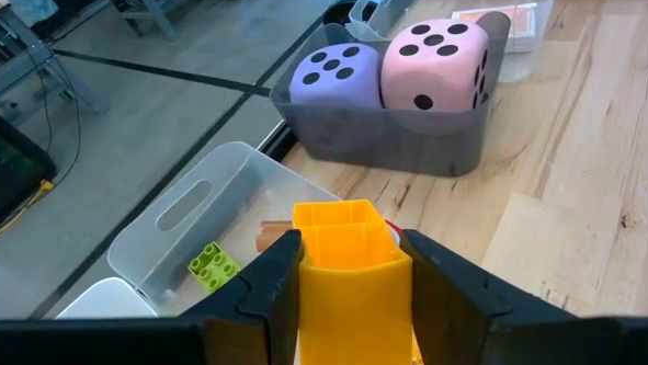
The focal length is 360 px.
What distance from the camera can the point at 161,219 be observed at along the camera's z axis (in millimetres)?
295

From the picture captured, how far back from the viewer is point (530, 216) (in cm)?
27.1

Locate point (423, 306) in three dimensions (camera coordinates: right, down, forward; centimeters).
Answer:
(2.4, 3.0, 8.5)

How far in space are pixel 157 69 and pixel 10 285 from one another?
1811 mm

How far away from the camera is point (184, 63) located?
2.741 metres

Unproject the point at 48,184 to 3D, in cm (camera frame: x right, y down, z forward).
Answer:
(-172.6, 1.4, 219.5)

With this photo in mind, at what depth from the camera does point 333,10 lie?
1.608ft

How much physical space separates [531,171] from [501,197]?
3.6cm

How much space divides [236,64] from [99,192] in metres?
1.204

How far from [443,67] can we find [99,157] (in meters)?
2.490

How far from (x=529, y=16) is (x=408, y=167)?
0.210m

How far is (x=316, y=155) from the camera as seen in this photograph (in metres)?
0.374

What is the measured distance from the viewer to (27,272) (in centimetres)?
175.1

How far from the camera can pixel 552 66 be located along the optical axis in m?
0.364

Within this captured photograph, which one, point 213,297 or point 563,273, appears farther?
point 563,273

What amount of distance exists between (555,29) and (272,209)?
37.4 centimetres

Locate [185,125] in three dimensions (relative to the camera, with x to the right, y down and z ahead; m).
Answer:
(-0.844, -0.348, 2.163)

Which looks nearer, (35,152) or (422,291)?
(422,291)

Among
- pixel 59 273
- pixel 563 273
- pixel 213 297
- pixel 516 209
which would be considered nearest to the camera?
pixel 213 297

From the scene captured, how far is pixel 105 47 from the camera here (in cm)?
351.9

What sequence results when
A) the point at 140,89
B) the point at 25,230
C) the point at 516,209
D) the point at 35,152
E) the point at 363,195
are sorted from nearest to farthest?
the point at 516,209
the point at 363,195
the point at 25,230
the point at 35,152
the point at 140,89

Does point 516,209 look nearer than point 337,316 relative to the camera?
No

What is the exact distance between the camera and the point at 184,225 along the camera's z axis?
0.310m
